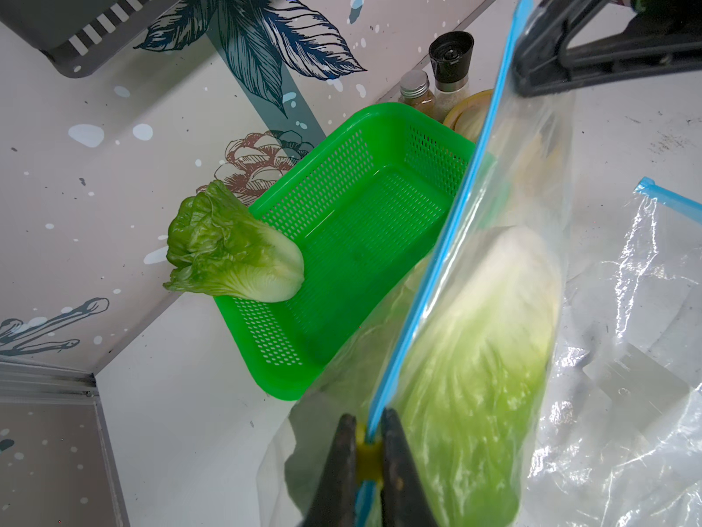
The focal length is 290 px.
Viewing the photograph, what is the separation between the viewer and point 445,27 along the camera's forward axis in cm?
65.0

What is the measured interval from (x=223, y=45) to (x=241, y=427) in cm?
51.3

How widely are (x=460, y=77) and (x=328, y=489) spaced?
50.1 cm

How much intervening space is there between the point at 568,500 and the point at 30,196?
0.700 m

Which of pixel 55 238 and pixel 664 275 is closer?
pixel 664 275

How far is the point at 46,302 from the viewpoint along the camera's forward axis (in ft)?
1.557

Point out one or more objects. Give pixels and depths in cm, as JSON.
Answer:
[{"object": "spice bottle", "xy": [417, 91], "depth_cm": 42.5}, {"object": "grinder", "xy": [449, 59], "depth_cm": 40.6}, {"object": "green basket", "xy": [353, 228], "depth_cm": 49.0}]

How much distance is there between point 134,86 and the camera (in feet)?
1.306

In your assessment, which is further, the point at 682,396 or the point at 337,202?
the point at 337,202

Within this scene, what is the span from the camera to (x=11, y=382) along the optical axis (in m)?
0.472

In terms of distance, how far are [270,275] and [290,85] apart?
13.13 inches

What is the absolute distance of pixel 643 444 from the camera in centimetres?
27.3

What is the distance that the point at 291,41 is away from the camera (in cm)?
48.6

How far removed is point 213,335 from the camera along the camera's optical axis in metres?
0.500

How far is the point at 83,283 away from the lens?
0.492 m

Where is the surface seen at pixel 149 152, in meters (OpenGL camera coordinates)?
(-0.299, 0.156, -0.450)

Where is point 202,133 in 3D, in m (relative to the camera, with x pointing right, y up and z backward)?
(-0.237, 0.195, -0.479)

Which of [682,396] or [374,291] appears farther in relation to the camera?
[374,291]
